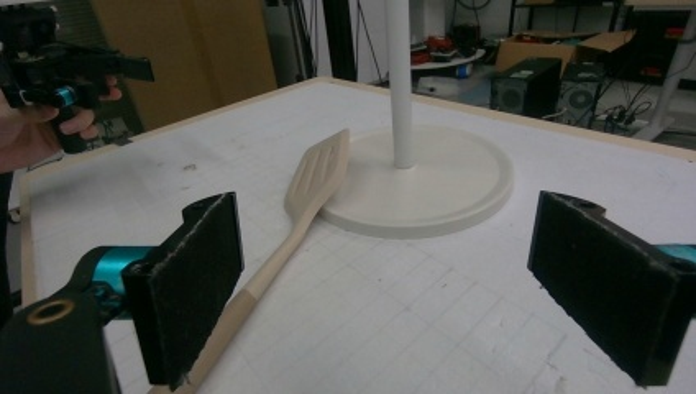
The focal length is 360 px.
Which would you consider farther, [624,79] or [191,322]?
[624,79]

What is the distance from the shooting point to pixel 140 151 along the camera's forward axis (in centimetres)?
52.5

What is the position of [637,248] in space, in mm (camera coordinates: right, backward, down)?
(52, -63, 9)

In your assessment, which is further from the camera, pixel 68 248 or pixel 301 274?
pixel 68 248

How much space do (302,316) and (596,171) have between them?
11.88 inches

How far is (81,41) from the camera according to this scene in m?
2.013

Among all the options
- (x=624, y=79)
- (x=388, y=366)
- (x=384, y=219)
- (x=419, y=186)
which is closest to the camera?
(x=388, y=366)

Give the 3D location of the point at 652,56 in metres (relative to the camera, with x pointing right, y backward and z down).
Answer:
(1.851, -2.154, -0.850)

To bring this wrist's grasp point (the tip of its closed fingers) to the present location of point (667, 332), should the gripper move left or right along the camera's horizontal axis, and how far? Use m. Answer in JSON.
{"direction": "right", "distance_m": 0.044}

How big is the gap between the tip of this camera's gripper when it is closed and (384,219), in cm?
18.5

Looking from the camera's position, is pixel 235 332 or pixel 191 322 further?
pixel 235 332

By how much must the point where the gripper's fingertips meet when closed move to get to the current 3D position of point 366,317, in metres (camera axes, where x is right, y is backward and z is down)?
(0.003, -0.115, 0.071)

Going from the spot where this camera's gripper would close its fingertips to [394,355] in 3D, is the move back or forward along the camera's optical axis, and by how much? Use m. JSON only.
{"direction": "forward", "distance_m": 0.091}

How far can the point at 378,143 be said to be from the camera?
1.380 ft

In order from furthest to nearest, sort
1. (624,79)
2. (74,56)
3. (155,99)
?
1. (624,79)
2. (155,99)
3. (74,56)

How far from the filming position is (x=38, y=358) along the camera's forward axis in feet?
0.155

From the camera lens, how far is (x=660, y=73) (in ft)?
7.044

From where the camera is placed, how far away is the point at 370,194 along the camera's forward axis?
12.99 inches

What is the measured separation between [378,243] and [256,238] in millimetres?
107

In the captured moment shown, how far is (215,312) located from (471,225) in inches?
9.65

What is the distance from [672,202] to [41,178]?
713 mm

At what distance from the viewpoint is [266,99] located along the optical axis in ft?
2.206

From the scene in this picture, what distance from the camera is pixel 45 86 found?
32.3 centimetres

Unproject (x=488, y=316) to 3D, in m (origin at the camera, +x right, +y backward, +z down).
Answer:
(0.086, -0.217, 0.073)

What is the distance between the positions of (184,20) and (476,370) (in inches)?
78.99

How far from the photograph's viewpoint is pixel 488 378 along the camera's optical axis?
0.186 metres

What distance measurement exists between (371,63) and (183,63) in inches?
50.63
